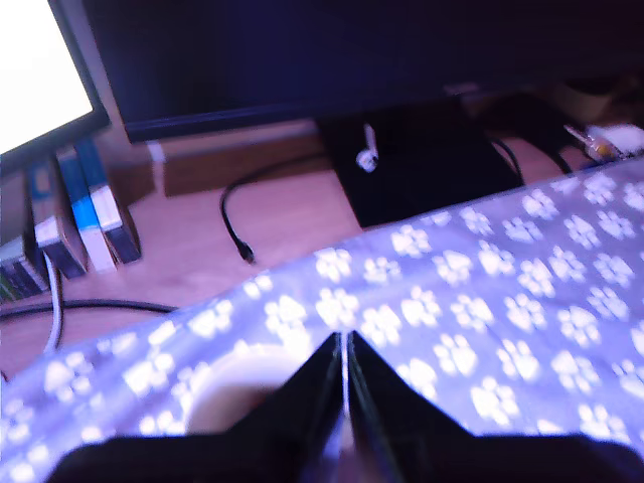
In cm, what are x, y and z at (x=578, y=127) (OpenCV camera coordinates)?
(29.6, -13.8, 53.4)

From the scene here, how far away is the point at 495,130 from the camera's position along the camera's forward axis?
54.0 cm

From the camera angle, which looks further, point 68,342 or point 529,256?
point 529,256

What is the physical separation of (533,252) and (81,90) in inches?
15.04

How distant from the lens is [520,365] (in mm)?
351

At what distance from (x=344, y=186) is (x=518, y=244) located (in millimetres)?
176

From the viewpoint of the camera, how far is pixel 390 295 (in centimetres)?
37.3

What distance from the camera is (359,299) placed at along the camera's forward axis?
36.8cm

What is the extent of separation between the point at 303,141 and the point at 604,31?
30.2cm

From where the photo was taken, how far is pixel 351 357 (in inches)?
4.32

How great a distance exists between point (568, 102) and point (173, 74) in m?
0.46

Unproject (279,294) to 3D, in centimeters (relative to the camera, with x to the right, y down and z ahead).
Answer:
(-3.6, 3.9, 36.0)

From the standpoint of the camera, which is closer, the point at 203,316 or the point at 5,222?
the point at 203,316

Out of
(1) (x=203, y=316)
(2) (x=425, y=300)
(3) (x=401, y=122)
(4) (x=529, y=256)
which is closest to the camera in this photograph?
(1) (x=203, y=316)

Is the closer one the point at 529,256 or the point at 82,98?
the point at 82,98

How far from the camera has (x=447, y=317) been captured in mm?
376

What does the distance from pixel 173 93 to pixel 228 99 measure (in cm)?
3.8

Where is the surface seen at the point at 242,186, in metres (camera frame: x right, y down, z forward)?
(-0.086, -0.061, 0.471)

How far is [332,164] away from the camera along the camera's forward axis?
0.50 metres

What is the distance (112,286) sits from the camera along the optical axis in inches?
15.16

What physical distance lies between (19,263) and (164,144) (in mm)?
194

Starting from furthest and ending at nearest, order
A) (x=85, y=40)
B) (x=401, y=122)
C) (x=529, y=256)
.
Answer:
(x=401, y=122)
(x=529, y=256)
(x=85, y=40)

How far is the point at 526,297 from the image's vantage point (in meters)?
0.39
